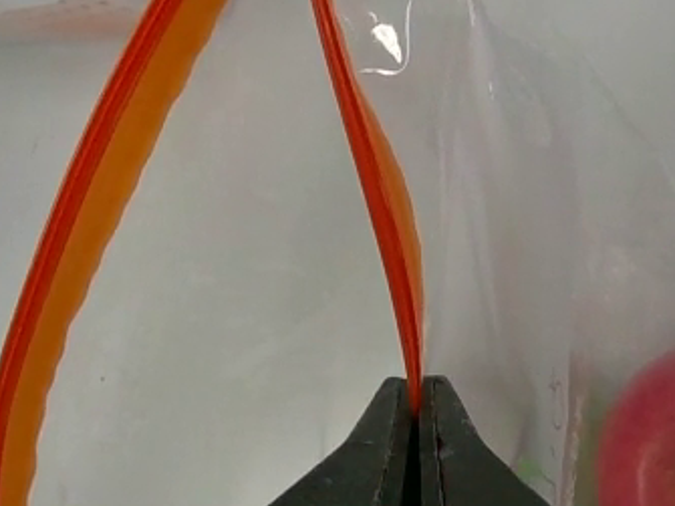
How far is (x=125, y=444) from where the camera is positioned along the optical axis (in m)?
0.379

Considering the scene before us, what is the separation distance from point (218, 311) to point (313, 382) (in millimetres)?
60

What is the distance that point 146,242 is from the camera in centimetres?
39.5

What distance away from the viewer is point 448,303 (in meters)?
0.301

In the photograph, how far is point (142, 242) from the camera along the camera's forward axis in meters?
0.396

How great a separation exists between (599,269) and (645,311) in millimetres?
23

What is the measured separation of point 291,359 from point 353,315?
0.114 ft

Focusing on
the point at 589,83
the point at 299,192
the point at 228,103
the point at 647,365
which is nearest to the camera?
the point at 647,365

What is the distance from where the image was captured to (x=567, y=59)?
299 mm

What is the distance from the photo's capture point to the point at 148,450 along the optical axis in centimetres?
37.1

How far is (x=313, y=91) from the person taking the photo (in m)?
0.360

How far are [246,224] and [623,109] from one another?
0.172 m

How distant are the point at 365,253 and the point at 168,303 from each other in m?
0.106

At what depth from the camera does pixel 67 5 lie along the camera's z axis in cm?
33.4

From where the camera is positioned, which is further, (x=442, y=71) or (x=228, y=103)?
(x=228, y=103)

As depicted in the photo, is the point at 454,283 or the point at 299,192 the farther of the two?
the point at 299,192

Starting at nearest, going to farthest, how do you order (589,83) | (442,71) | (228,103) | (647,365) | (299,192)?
1. (647,365)
2. (589,83)
3. (442,71)
4. (299,192)
5. (228,103)

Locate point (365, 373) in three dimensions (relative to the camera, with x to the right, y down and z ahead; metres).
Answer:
(0.012, 0.049, 0.319)

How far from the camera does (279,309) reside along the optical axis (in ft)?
1.140

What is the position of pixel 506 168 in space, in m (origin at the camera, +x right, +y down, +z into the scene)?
(0.065, -0.033, 0.300)

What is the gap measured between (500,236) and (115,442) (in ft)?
0.687

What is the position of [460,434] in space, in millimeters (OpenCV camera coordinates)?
(17, 26, 110)
